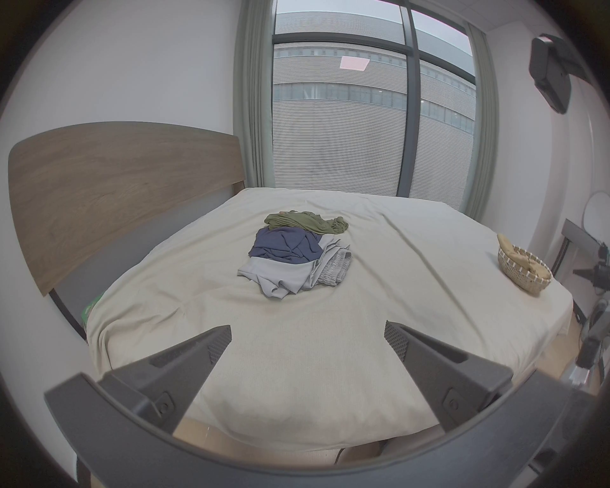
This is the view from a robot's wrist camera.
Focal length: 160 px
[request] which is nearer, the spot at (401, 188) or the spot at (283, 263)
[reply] the spot at (283, 263)
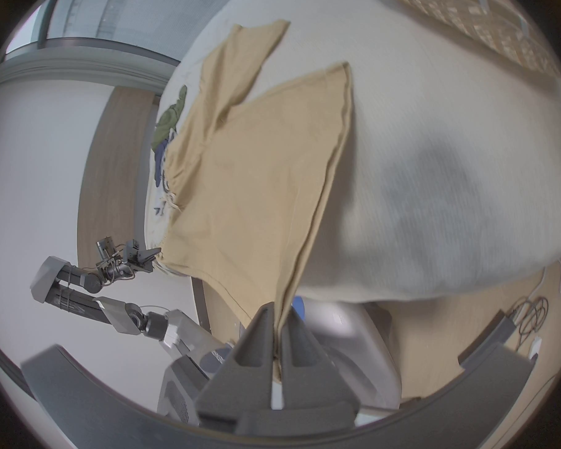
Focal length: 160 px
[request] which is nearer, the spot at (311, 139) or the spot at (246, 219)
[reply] the spot at (311, 139)
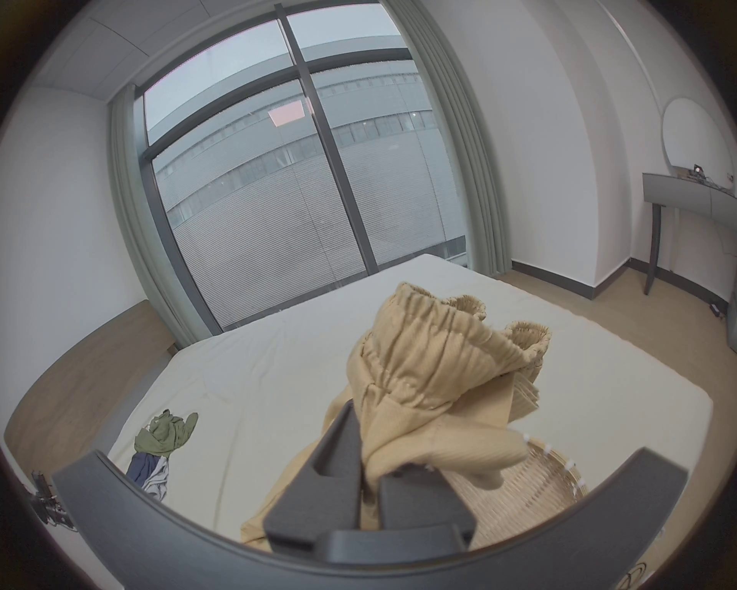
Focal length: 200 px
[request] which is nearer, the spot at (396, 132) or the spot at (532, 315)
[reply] the spot at (532, 315)
